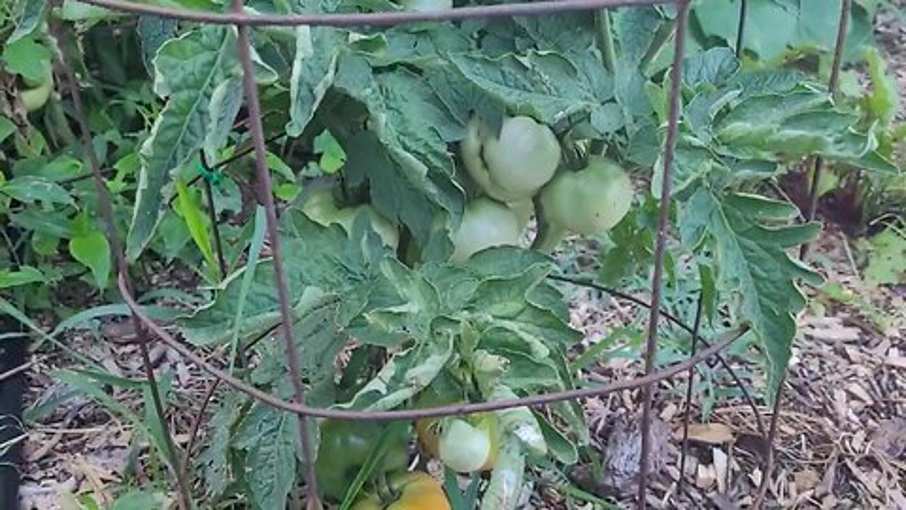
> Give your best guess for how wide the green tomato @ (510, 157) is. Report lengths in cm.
7 centimetres
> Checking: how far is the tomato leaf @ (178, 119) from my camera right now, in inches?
49 inches
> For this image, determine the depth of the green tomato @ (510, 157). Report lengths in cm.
133 centimetres
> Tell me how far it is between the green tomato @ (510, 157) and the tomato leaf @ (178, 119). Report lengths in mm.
232 millimetres
